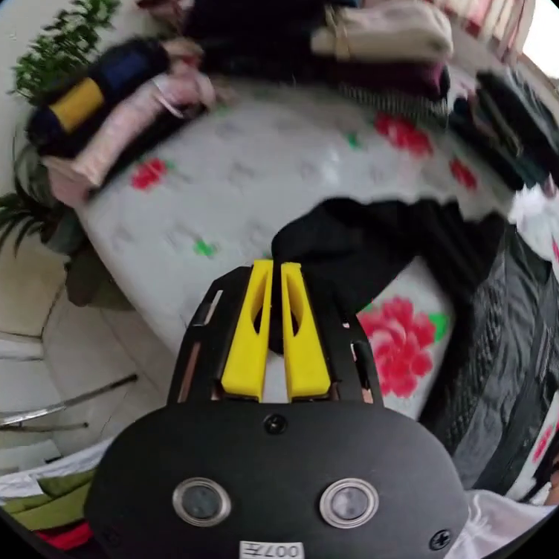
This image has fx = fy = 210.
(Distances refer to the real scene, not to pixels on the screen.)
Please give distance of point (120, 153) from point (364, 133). Roughly 0.432 meters.
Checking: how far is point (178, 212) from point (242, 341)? 0.255 meters or so.
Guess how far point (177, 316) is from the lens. The camera is 0.233 meters from point (177, 316).
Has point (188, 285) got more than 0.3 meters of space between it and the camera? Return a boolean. false
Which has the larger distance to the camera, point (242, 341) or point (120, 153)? Point (120, 153) is farther.
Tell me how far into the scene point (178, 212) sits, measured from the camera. Its depth is about 0.264 meters.
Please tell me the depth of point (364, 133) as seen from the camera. Estimated at 0.290 meters.
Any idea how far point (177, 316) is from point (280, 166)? My estimate is 0.247 meters.
